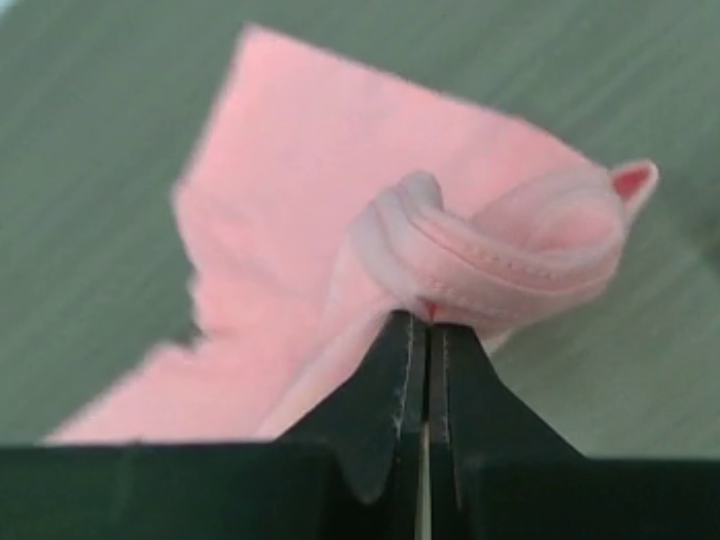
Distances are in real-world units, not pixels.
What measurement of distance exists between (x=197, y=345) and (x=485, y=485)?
43.2 cm

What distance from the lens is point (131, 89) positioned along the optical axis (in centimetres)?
50.9

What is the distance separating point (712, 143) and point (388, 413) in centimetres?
31.1

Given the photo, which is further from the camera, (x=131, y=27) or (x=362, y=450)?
(x=131, y=27)

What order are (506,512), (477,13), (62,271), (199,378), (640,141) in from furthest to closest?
1. (62,271)
2. (199,378)
3. (477,13)
4. (640,141)
5. (506,512)

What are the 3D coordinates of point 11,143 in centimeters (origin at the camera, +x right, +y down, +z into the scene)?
(-22.6, -8.3, 54.7)

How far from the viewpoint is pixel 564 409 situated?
1.210ft

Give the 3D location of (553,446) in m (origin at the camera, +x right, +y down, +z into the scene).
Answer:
(0.021, 0.019, 0.085)

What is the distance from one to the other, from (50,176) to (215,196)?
0.435ft

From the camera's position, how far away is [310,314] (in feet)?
1.383

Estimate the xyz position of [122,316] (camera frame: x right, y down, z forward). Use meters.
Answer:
(-0.137, 0.027, 0.488)

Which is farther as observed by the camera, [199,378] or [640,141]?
[199,378]

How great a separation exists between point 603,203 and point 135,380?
14.15 inches

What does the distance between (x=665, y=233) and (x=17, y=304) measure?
39.0 centimetres

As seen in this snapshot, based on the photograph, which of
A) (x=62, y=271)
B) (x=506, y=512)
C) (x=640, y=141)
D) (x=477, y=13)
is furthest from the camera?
(x=62, y=271)

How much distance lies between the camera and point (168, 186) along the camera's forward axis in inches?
19.12

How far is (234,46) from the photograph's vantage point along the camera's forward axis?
47.9 centimetres

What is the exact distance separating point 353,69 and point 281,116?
0.049 metres

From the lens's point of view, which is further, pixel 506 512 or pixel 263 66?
pixel 263 66

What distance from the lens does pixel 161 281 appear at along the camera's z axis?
0.479m

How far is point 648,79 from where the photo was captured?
370 millimetres

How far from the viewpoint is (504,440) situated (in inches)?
3.39

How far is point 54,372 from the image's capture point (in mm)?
505
